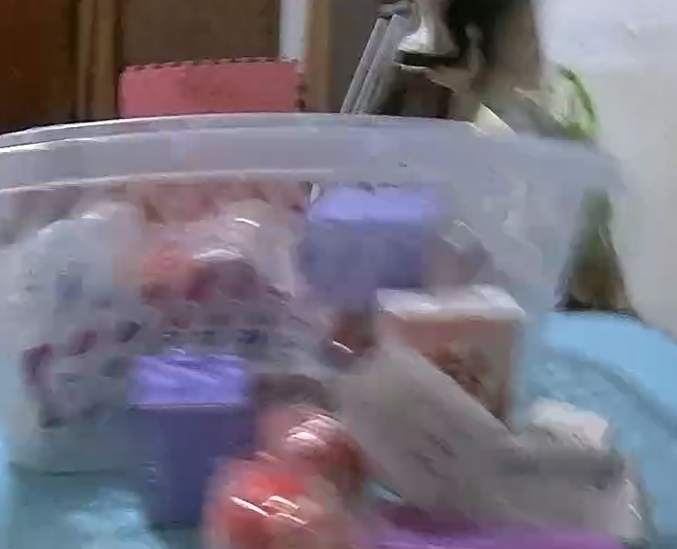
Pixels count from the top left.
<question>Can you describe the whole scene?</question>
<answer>A large clear plastic tub sits on a light blue surface, with various packaged items in and around it, including purple boxes, an orange-pink carton and red items in shiny wrapping. Behind it are a red panel with a jagged edge, brown wooden surfaces and a pale wall.</answer>
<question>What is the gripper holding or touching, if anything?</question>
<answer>No gripper can be clearly made out, so it isn't possible to tell whether it is holding anything.</answer>
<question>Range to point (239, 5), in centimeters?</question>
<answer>Around 278.1 cm</answer>
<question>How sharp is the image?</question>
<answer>Blurry, apparently from motion.</answer>
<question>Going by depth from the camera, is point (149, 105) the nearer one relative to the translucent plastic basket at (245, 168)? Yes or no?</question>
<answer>No</answer>
